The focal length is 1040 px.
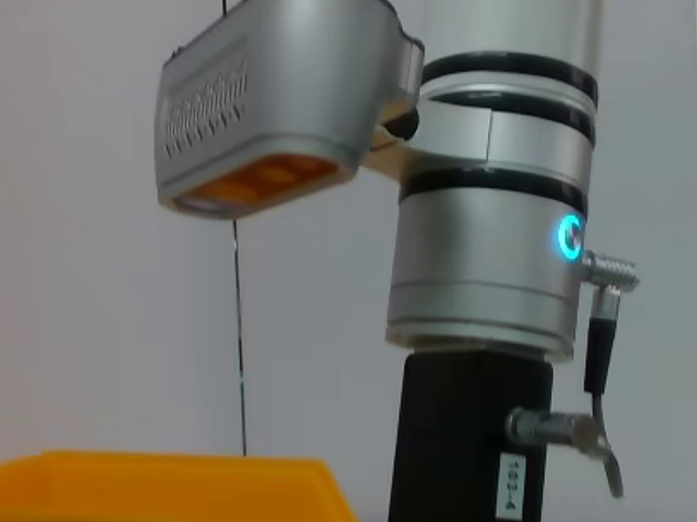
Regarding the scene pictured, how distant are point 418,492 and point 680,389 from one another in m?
0.571

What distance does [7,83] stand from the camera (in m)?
0.698

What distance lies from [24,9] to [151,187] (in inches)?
6.79

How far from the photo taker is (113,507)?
0.582 meters

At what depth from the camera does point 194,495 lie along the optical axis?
56.3 centimetres

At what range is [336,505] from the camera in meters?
0.534

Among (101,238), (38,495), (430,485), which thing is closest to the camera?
(430,485)

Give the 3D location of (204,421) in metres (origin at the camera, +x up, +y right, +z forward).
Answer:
(-0.137, -0.122, 0.882)

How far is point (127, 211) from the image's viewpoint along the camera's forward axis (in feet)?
2.650

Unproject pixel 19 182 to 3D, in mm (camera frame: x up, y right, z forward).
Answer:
(52, -217, 700)

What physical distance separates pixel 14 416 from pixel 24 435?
16mm

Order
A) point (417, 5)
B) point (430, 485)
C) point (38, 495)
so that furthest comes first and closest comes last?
point (417, 5), point (38, 495), point (430, 485)

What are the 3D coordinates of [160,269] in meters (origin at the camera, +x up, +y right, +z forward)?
(-0.007, -0.151, 0.840)

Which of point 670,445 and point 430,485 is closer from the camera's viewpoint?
point 430,485

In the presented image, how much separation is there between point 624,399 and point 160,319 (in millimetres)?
373

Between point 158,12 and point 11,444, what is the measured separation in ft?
1.251

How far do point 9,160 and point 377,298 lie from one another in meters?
0.332

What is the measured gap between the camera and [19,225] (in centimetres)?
69.6

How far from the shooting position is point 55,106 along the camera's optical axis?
29.15 inches

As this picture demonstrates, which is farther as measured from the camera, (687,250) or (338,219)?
(338,219)

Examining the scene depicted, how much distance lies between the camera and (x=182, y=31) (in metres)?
0.900

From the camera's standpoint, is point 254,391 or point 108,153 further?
point 254,391

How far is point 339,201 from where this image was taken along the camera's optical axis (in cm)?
91.0
